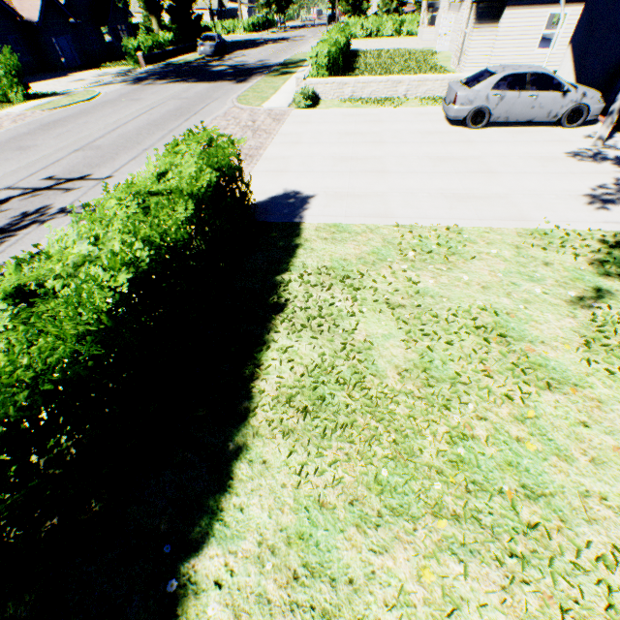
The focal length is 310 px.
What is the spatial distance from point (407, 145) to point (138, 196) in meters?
8.68

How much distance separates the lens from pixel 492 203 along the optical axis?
7012 mm

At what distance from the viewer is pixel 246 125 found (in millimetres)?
12336

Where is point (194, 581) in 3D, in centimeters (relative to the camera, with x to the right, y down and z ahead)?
(-98, 230, 263)

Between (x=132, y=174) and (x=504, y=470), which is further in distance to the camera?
(x=132, y=174)

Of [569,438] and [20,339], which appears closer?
[20,339]

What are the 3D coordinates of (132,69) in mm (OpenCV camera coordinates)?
(-15438, -20907, 26922)

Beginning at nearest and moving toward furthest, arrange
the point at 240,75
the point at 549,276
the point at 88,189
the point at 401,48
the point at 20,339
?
1. the point at 20,339
2. the point at 549,276
3. the point at 88,189
4. the point at 240,75
5. the point at 401,48

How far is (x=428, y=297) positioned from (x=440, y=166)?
5.62 m

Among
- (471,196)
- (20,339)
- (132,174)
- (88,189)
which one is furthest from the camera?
(88,189)

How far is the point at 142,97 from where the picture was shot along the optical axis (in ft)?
58.1

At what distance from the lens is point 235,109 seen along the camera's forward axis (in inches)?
570

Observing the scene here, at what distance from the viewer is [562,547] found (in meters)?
2.68

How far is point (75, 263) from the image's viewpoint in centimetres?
312

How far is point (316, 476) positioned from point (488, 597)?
1637 millimetres

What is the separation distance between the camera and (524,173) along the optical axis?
8.07 m

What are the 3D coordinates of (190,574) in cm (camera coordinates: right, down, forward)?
(-103, 227, 266)

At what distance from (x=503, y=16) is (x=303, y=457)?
23141mm

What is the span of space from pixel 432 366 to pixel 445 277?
76.3 inches

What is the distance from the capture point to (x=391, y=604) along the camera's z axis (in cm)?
247

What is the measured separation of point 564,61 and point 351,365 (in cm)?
1555

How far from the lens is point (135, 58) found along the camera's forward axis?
87.1ft
